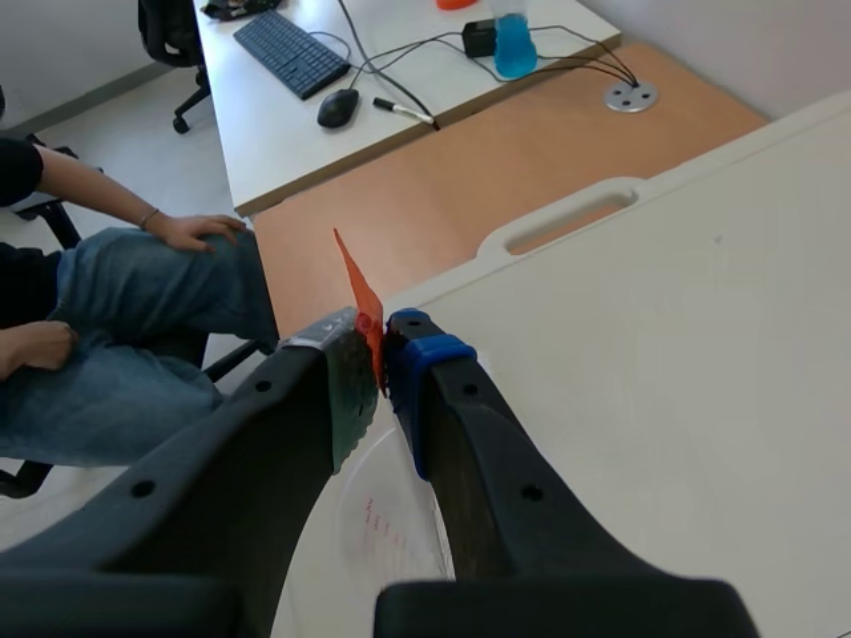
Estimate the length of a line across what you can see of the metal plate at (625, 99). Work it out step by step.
Physical size ≈ 7.2 cm
Edge pixels: (605, 97), (657, 97)
Apparent size = 657 - 605 = 52 px
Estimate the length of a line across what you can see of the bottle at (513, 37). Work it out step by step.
Physical size ≈ 5.1 cm
Edge pixels: (496, 39), (529, 37)
Apparent size = √((529 - 496)² + (39 - 37)²) = 33 px
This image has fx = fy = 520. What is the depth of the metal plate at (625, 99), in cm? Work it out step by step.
Distance = focal length · physical size / apparent size = 520 · 7.2 / 52 = 72.0 cm
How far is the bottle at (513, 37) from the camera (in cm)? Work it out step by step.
Distance = focal length · physical size / apparent size = 520 · 5.1 / 33 = 80.4 cm
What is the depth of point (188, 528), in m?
0.063
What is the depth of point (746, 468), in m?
0.253
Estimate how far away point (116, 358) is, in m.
0.921
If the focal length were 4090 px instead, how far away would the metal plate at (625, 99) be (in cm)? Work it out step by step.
Distance = focal length · physical size / apparent size = 4090 · 7.2 / 52 = 566.3 cm
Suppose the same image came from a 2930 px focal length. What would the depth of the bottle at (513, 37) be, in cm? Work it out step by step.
Distance = focal length · physical size / apparent size = 2930 · 5.1 / 33 = 452.8 cm
